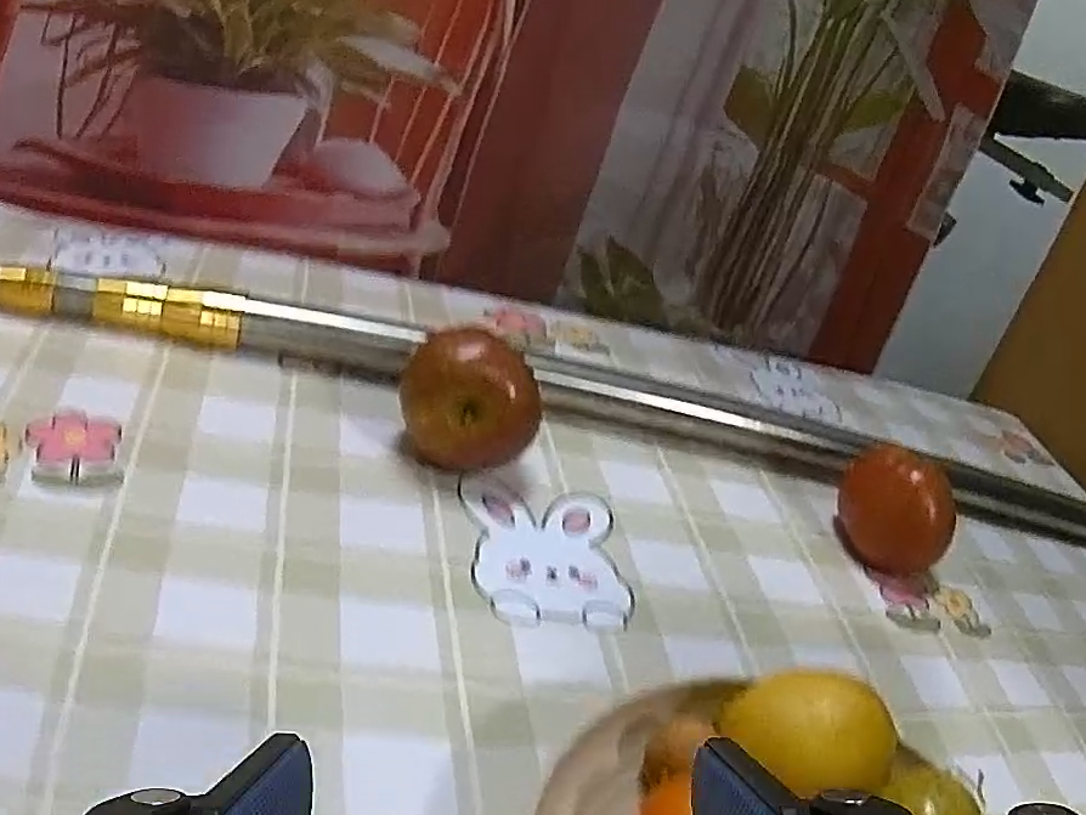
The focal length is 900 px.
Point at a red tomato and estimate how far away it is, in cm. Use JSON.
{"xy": [894, 505], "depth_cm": 45.6}
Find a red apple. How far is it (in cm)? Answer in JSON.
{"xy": [473, 396], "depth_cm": 40.8}
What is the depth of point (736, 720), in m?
0.30
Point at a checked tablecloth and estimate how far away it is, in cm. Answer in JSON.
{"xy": [29, 594], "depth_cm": 29.6}
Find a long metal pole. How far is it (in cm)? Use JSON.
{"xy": [297, 321], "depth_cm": 46.8}
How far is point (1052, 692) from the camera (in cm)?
43.3
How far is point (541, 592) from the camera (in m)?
0.39
